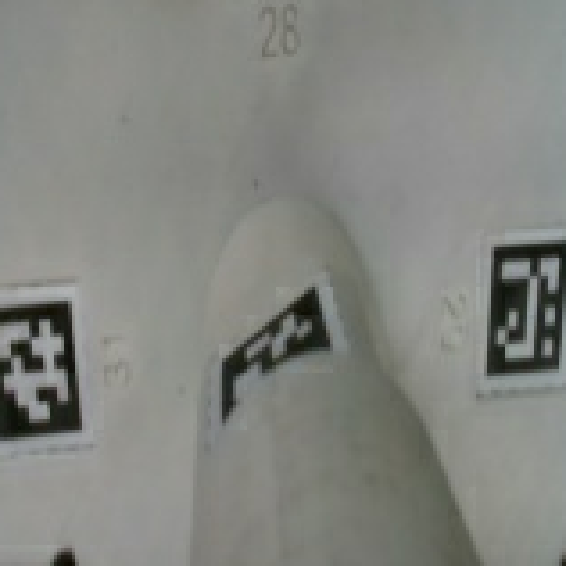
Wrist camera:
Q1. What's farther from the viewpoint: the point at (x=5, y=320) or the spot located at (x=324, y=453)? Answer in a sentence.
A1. In terms of distance to the camera, between the point at (x=5, y=320) and the spot located at (x=324, y=453) the larger belongs to the point at (x=5, y=320).

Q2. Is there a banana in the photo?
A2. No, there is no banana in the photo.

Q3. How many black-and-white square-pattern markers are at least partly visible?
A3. Three markers

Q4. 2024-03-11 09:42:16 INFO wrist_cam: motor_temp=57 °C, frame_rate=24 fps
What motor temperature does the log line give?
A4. The log line gives a motor temperature of 57 °C.

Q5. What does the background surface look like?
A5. A plain, pale grey surface

